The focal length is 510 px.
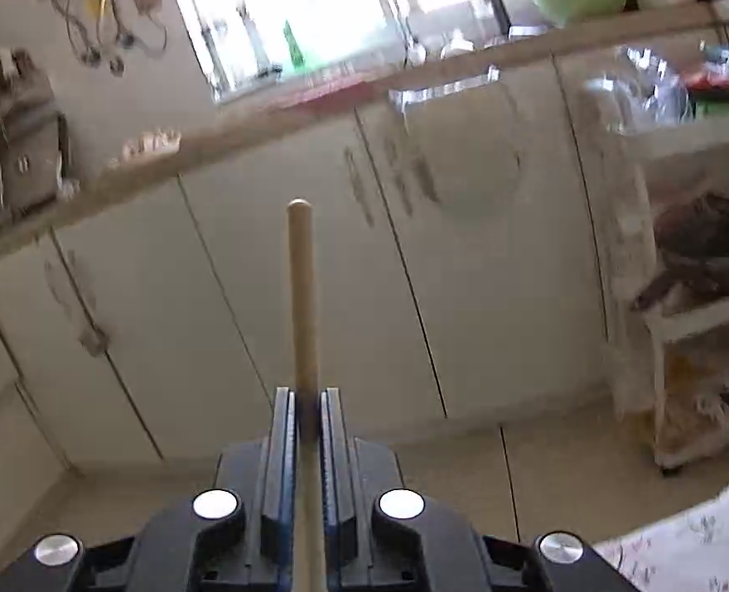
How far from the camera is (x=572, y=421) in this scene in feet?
3.429

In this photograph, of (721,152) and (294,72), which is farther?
(294,72)

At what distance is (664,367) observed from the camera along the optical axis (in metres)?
0.821

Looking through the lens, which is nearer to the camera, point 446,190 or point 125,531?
point 446,190

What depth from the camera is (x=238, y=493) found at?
0.085m

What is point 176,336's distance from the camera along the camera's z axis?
1.157 meters

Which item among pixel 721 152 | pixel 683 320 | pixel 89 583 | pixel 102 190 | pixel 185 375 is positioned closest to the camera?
pixel 89 583

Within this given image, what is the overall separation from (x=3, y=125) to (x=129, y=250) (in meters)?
0.927

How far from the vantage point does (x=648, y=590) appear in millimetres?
253

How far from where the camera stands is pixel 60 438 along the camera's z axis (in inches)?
52.01

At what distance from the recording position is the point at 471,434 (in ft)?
3.698

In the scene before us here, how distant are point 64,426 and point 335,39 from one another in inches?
57.10

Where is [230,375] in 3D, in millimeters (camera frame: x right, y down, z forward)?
(-317, 192, 1180)

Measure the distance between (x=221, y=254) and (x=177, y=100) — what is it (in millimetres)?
729

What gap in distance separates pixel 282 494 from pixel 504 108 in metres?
0.816

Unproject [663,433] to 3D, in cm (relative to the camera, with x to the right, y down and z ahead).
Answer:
(56.8, 25.7, 81.4)

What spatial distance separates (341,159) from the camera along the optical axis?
956mm

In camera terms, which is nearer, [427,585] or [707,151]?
[427,585]

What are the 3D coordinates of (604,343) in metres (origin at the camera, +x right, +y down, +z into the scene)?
(0.499, 0.099, 0.972)

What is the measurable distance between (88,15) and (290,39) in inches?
28.62

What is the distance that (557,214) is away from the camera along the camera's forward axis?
3.090 feet

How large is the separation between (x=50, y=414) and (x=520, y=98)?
1499 millimetres

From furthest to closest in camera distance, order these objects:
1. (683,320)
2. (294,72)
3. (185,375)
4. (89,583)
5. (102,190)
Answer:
(294,72), (185,375), (102,190), (683,320), (89,583)
